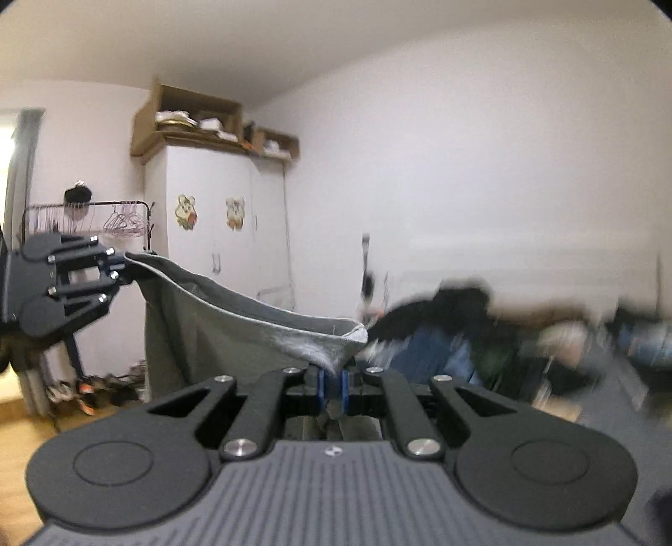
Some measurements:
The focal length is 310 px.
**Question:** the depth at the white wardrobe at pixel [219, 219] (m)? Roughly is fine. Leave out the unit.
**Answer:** 2.2

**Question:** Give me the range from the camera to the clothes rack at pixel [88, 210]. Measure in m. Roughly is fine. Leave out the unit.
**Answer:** 1.7

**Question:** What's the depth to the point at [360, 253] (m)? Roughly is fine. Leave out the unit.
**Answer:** 2.3

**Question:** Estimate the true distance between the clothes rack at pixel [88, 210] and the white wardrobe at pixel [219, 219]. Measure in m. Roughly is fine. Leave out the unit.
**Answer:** 1.0

